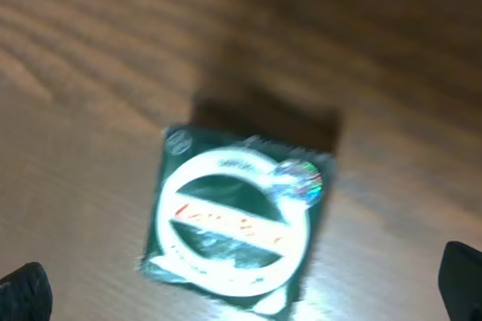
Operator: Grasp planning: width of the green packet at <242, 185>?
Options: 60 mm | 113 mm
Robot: 60 mm
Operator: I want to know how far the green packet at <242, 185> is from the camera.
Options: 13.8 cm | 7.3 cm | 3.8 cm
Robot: 13.8 cm
